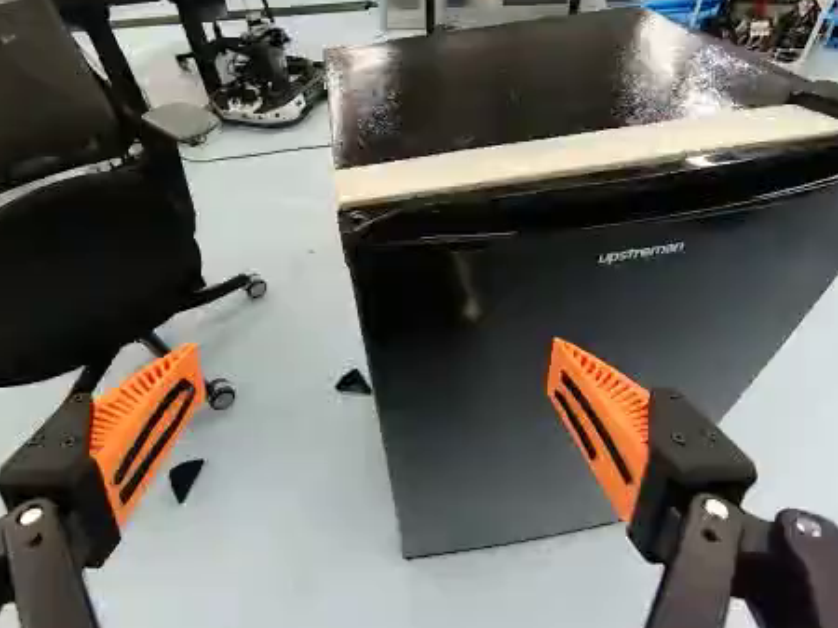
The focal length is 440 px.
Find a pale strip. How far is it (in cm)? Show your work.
Pixel: (743, 127)
Opposite edges: (338, 190), (830, 116)
Apparent span = sqrt((830 - 338)^2 + (190 - 116)^2) = 498 px
Actual span: about 40.4 cm
Distance = focal length * actual span / apparent span = 440 * 40.4 / 498 = 35.7 cm
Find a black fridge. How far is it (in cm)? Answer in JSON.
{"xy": [678, 261], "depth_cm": 36.5}
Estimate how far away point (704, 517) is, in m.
0.103
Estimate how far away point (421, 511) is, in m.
0.666
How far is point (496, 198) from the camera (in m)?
0.320
